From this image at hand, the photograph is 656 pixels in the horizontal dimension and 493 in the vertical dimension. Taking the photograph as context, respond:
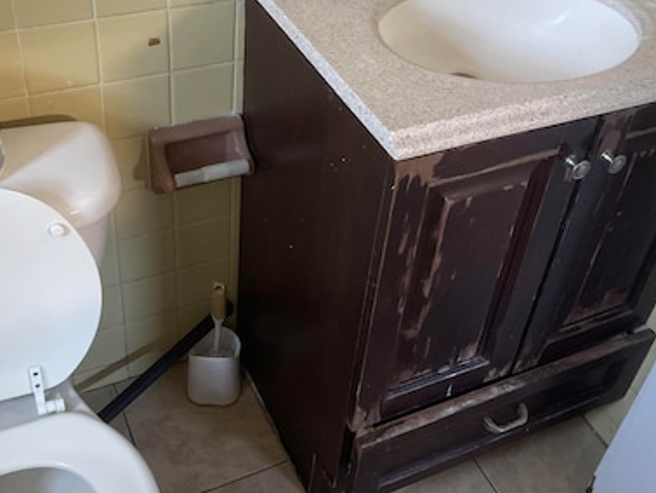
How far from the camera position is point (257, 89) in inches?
55.3

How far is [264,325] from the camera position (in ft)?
5.48

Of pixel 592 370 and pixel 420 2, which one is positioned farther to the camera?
pixel 592 370

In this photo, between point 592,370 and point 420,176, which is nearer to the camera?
point 420,176

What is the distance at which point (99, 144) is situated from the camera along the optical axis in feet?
4.06

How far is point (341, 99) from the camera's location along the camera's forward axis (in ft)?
3.73

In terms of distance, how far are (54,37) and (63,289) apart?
0.37 meters

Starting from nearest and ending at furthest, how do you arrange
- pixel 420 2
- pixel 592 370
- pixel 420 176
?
pixel 420 176 → pixel 420 2 → pixel 592 370

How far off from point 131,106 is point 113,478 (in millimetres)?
577

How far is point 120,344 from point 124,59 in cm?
64

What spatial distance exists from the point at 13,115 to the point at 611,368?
1172 mm

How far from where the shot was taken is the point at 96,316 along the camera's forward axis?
1245 millimetres

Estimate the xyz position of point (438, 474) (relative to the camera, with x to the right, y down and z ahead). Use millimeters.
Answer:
(214, 443, 1712)

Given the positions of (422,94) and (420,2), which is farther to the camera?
(420,2)

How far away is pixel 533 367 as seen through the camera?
5.12 ft

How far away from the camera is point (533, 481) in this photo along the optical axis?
5.68ft

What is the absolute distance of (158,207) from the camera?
1.55 metres

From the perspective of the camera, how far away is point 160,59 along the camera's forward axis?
4.45 feet

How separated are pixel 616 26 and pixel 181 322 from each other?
3.27ft

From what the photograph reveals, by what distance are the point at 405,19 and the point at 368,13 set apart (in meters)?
0.09

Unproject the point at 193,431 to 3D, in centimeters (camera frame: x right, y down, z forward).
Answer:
(-27, 37, 174)

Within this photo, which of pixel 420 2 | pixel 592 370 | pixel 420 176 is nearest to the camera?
pixel 420 176

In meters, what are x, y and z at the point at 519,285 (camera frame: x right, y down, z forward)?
(0.30, 0.06, 1.36)
